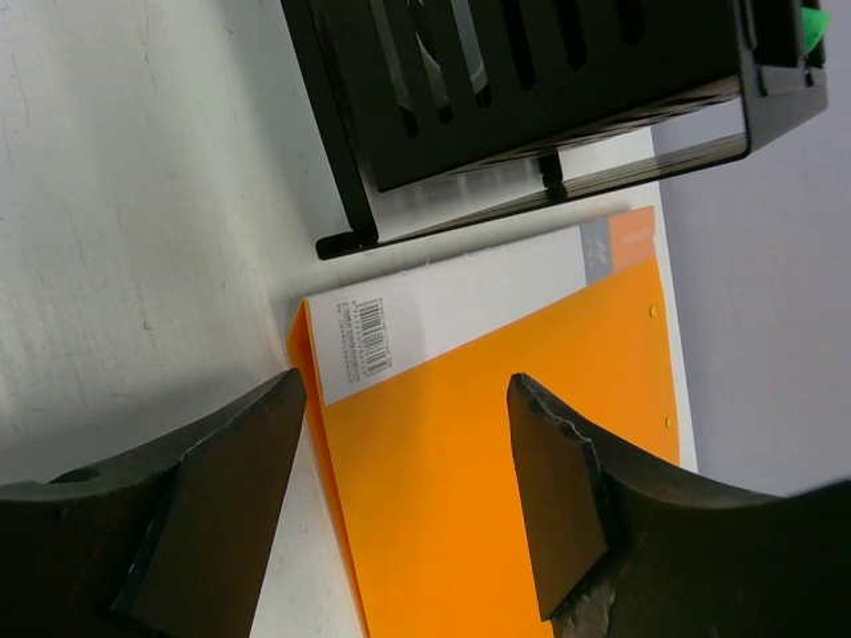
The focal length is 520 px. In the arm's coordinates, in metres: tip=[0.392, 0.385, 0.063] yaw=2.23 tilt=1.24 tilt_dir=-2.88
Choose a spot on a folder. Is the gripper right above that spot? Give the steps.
Folder: pixel (408, 358)
Where the gripper would land: (337, 387)
Gap right in the picture ~ 0.031 m
Gap up in the picture ~ 0.013 m
Picture right, in the arm's axes = (cos(yaw), sin(yaw)) = (cos(2.23), sin(2.23)) = (-0.612, 0.790)
Picture up, in the arm's axes = (-sin(yaw), cos(yaw)) = (-0.790, -0.612)
Move = gap right * picture right + gap up * picture up = 0.031 * (-0.612, 0.790) + 0.013 * (-0.790, -0.612) = (-0.029, 0.017) m
Target = tip + move = (0.392, 0.385) + (-0.029, 0.017) = (0.363, 0.402) m
Distance to move = sqrt((-0.029)**2 + 0.017**2) = 0.034 m
Lined up (within 0.02 m)? 0.034 >= 0.02, so no
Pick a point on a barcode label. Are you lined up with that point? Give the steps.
Barcode label: pixel (362, 318)
Where the gripper would land: (337, 387)
Gap right in the picture ~ 0.006 m
Gap up in the picture ~ 0.023 m
Picture right, in the arm's axes = (cos(yaw), sin(yaw)) = (cos(2.23), sin(2.23)) = (-0.612, 0.790)
Picture up, in the arm's axes = (-sin(yaw), cos(yaw)) = (-0.790, -0.612)
Move = gap right * picture right + gap up * picture up = 0.006 * (-0.612, 0.790) + 0.023 * (-0.790, -0.612) = (-0.022, -0.009) m
Target = tip + move = (0.392, 0.385) + (-0.022, -0.009) = (0.370, 0.376) m
Distance to move = sqrt((-0.022)**2 + (-0.009)**2) = 0.024 m
Lined up (within 0.02 m)? 0.024 >= 0.02, so no
